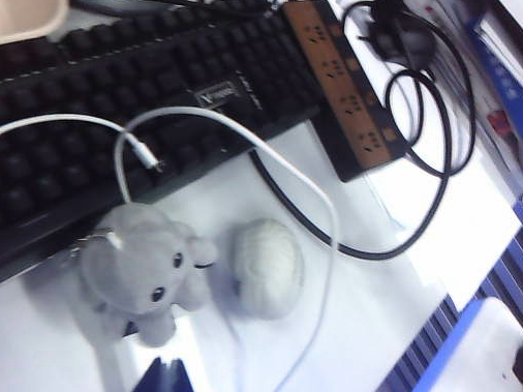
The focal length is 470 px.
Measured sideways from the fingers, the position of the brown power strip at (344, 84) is 0.140 metres to the right.
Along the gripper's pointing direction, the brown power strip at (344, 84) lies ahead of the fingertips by 0.405 metres.
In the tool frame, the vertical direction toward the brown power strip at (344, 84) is down.
